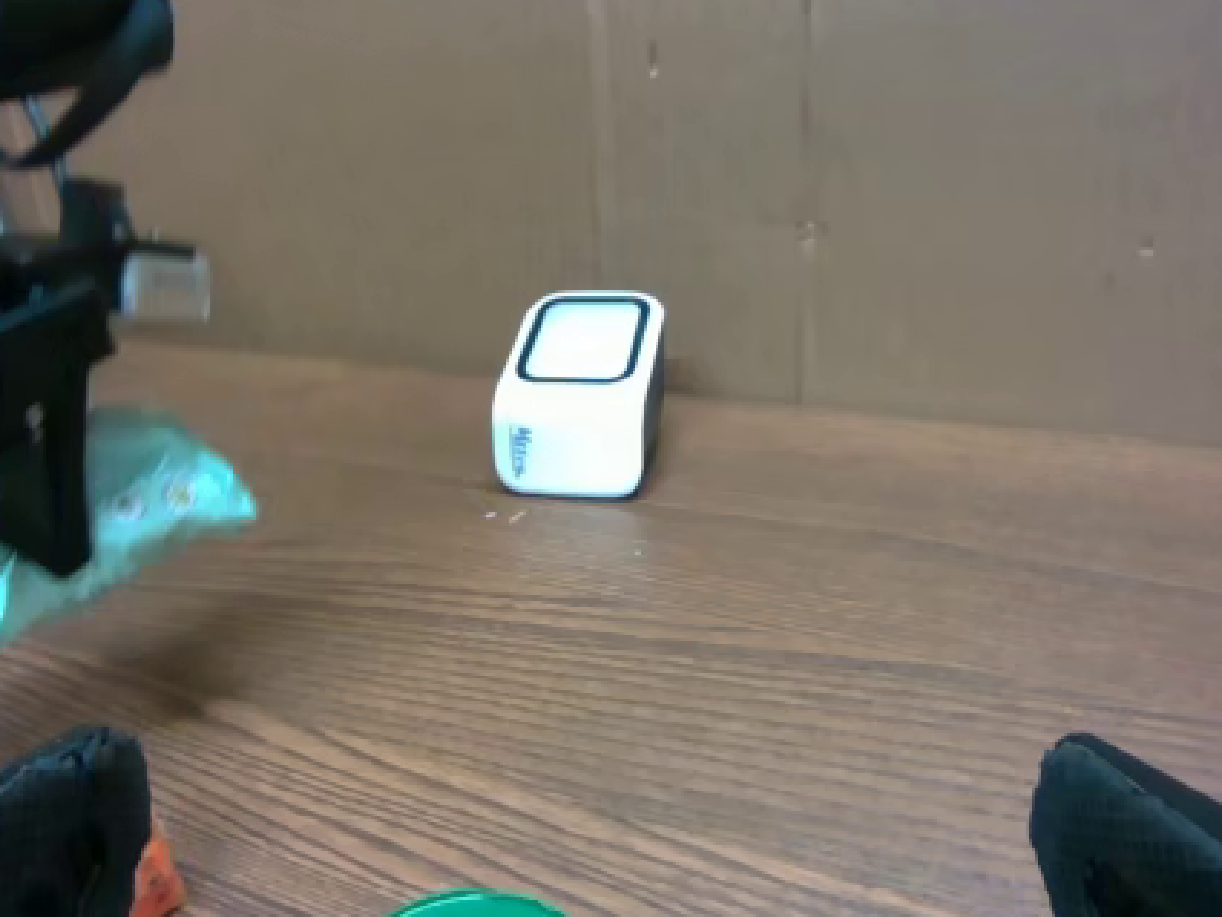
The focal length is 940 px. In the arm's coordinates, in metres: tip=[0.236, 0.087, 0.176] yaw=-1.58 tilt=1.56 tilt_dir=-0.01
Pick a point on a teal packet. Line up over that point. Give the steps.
Teal packet: pixel (171, 495)
Spot straight below the gripper: below the picture
Offset right in the picture ≈ -0.165 m
Offset up in the picture ≈ 0.232 m
Picture right, in the arm's axes = (cos(yaw), sin(yaw)) = (cos(-1.58), sin(-1.58)) = (-0.009, -1.000)
Picture up, in the arm's axes = (-sin(yaw), cos(yaw)) = (1.000, -0.009)
Move = offset right × picture right + offset up × picture up = -0.165 × (-0.009, -1.000) + 0.232 × (1.000, -0.009) = (0.233, 0.163) m
Target = tip + move = (0.236, 0.087) + (0.233, 0.163) = (0.469, 0.250) m
Distance to move = √(0.233² + 0.163²) = 0.284 m
Lined up before the move (within 0.02 m)? 0.284 ≥ 0.02, so no
